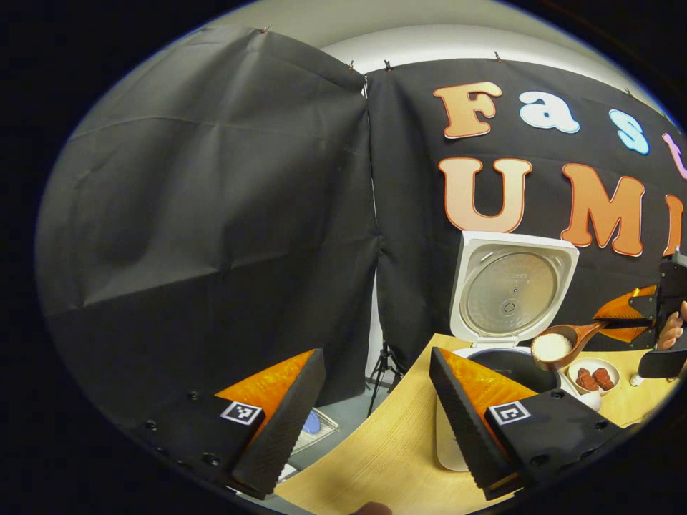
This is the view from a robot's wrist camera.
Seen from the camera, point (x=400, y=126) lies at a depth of 82.4 centimetres.
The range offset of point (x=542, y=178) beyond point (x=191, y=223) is 7.8 centimetres.
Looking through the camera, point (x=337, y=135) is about 72.3 centimetres away.
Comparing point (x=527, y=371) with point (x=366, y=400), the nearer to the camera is point (x=527, y=371).
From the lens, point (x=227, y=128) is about 42.8 centimetres away.
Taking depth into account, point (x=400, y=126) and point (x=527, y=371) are 107.2 centimetres apart.
